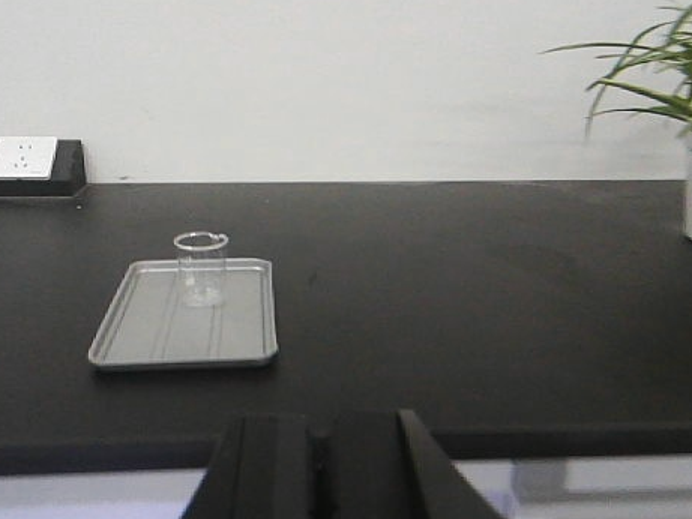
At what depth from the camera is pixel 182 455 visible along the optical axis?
1.598 feet

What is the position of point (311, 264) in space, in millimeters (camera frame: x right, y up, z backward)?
(-38, -6, -806)

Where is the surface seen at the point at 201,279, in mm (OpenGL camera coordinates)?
(-136, -19, -694)

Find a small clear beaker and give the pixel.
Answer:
[200, 264]

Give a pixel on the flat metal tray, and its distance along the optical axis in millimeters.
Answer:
(144, 341), 601 millimeters

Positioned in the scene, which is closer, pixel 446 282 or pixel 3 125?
pixel 446 282

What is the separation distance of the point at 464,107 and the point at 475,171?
0.107 meters

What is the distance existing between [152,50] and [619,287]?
74.1cm

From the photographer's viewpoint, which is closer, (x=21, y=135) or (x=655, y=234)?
(x=655, y=234)

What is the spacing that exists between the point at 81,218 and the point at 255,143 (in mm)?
316

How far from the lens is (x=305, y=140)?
1172 millimetres

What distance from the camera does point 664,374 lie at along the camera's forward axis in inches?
23.51

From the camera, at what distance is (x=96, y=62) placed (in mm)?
1102

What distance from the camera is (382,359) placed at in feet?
1.978

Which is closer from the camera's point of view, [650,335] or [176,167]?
[650,335]

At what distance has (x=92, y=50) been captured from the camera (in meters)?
1.096

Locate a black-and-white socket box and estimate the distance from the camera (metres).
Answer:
(23, 164), 1.069 metres

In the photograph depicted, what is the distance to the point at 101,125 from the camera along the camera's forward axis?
113.0cm

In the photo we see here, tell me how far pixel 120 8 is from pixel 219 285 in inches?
23.11

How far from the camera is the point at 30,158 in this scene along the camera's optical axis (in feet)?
3.544
